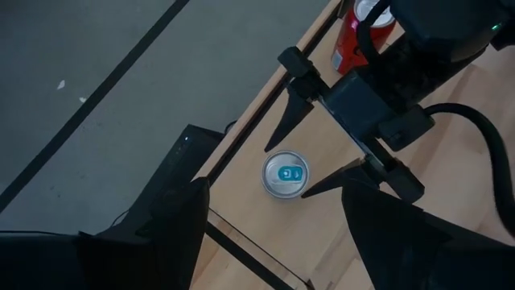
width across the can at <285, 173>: 0.050m.
